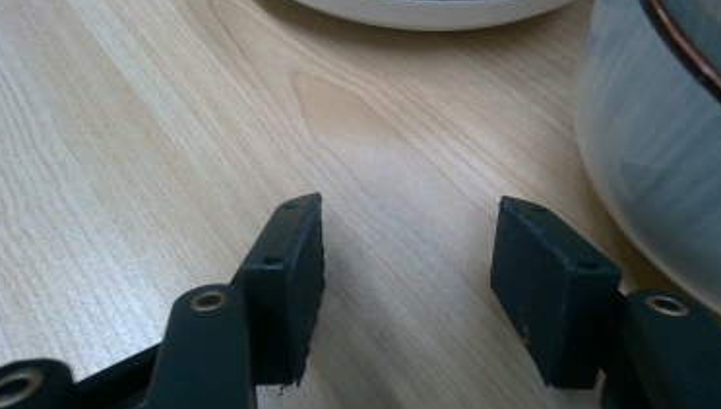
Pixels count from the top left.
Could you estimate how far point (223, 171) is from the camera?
~127 millimetres
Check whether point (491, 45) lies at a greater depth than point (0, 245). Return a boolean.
true
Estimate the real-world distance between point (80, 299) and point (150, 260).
~18 millimetres
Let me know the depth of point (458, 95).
~143 millimetres
